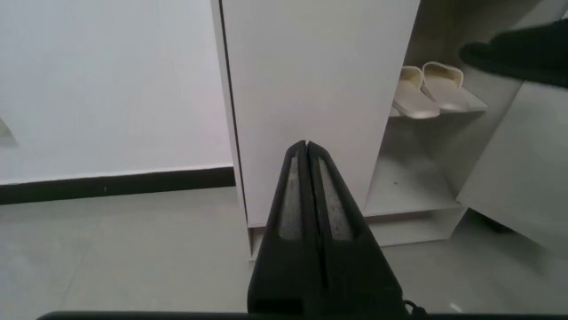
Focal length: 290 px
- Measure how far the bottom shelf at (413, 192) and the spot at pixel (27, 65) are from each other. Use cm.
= 97.0
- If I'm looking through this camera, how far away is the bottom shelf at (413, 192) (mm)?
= 739
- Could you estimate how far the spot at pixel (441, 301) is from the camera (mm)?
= 689
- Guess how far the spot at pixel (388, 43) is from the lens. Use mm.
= 421
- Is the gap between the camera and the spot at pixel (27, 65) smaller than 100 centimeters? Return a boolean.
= true
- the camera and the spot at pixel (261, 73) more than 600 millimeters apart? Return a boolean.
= false
